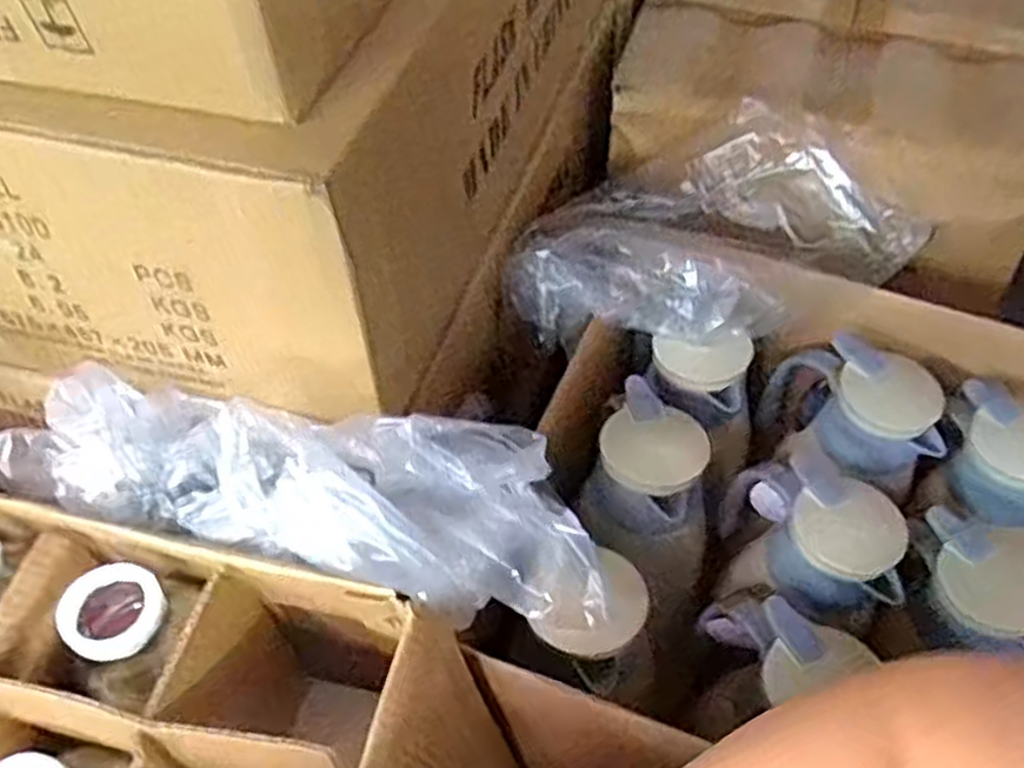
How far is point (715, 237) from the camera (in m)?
0.761
